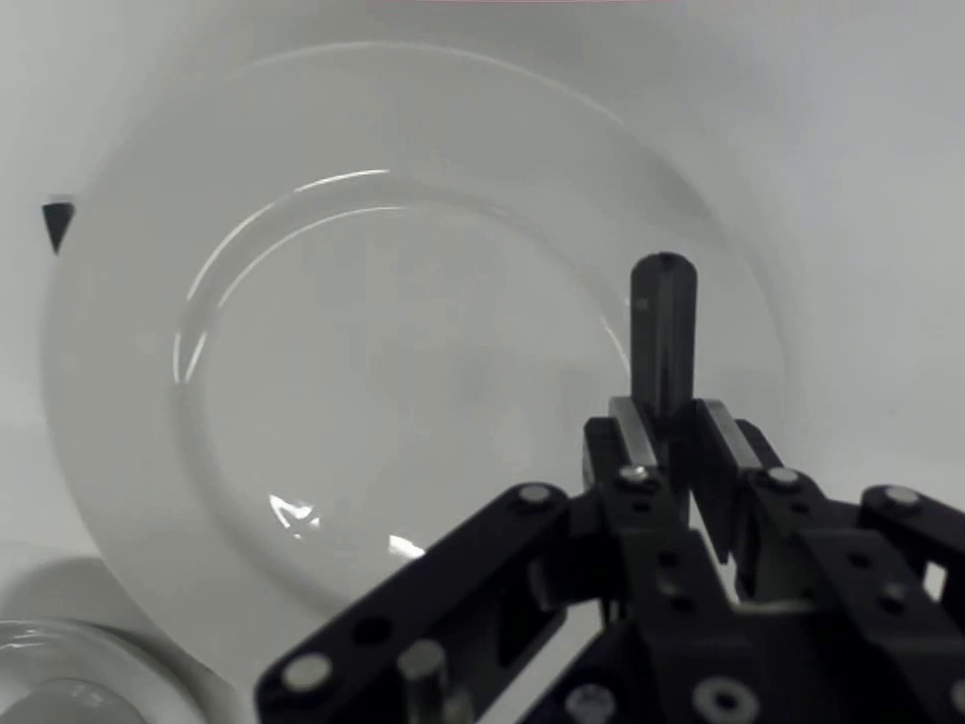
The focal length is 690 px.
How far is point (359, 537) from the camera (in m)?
0.27
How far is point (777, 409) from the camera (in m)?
0.23
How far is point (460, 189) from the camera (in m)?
0.23
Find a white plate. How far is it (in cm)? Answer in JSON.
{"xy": [362, 234], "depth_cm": 23.8}
